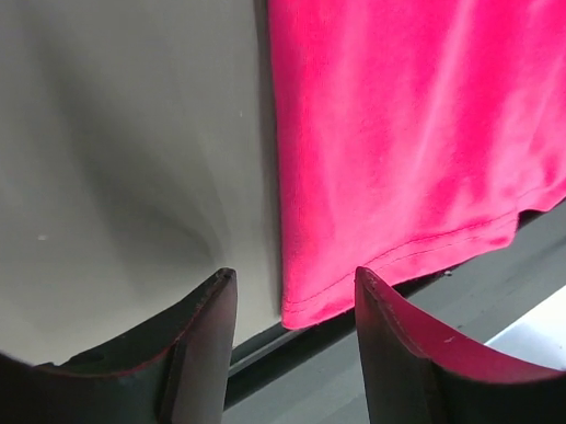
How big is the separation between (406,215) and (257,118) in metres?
0.09

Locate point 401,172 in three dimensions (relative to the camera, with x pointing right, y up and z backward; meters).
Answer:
(0.045, 0.015, -0.164)

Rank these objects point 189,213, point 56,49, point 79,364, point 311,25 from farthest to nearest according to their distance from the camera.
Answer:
point 189,213 > point 311,25 > point 56,49 > point 79,364

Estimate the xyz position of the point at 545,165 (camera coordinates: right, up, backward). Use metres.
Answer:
(0.134, 0.023, -0.214)

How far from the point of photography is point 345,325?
0.23m

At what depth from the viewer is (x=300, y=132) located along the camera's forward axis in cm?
13.3

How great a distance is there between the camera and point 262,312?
0.18m

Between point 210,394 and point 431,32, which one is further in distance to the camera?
point 431,32

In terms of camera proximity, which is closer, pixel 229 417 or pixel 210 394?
pixel 210 394

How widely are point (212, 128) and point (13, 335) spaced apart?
0.09 metres

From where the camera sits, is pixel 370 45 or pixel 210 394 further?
pixel 370 45

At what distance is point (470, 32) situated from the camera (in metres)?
0.15

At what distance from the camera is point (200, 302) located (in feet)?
0.35

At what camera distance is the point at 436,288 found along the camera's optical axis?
0.813 feet

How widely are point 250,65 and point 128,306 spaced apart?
8.8 cm

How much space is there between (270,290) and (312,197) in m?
0.05

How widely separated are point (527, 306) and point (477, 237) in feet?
0.57

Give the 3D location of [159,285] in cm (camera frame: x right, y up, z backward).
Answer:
(-4.2, -2.5, -14.6)

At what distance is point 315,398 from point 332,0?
0.694ft

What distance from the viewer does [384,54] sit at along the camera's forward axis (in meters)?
0.13

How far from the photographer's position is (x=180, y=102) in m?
0.11

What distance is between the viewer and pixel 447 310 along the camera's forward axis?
0.27m

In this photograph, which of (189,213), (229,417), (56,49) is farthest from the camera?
(229,417)
